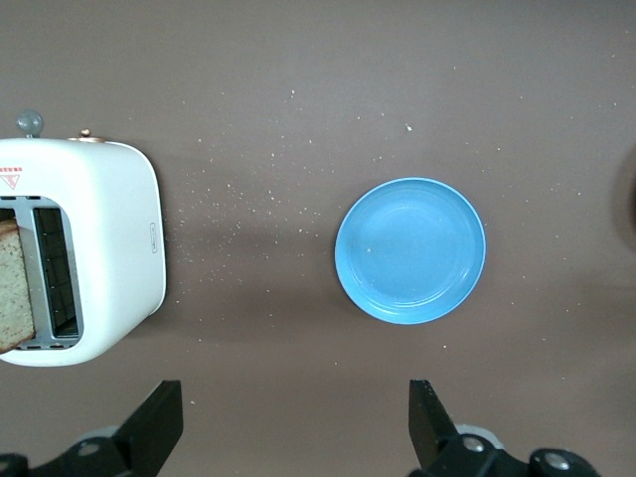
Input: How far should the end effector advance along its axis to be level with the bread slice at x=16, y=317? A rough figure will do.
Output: about 0.18 meters
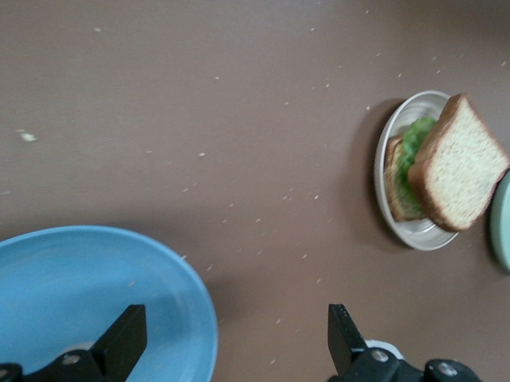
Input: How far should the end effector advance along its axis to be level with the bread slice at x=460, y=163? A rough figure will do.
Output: about 0.19 meters
